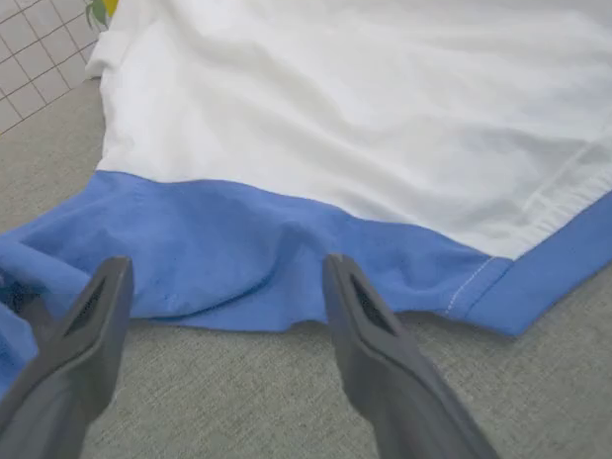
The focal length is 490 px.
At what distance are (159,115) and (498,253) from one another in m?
0.194

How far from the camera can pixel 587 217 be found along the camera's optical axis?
0.686 ft

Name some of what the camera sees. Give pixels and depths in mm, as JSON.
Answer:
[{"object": "garment", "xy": [370, 97], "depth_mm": 259}]

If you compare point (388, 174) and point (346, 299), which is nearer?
point (346, 299)

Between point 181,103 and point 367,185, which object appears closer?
point 367,185

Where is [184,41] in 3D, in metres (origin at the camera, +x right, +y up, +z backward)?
(-0.082, 0.128, -0.321)

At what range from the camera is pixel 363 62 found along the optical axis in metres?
0.278

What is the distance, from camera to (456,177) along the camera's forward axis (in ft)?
0.734

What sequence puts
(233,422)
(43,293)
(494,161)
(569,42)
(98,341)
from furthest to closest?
(569,42)
(494,161)
(43,293)
(233,422)
(98,341)

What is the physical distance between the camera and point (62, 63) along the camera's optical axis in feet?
2.599

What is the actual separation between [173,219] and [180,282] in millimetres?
34

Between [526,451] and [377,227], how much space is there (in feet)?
0.304

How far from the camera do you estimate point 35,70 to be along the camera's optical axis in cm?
76.4

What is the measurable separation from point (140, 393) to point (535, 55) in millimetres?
244

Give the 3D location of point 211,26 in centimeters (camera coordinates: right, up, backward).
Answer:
(-6.2, 13.5, -31.7)

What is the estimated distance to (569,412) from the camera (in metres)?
0.172

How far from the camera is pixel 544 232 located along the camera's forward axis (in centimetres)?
20.4

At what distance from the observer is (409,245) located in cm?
20.1
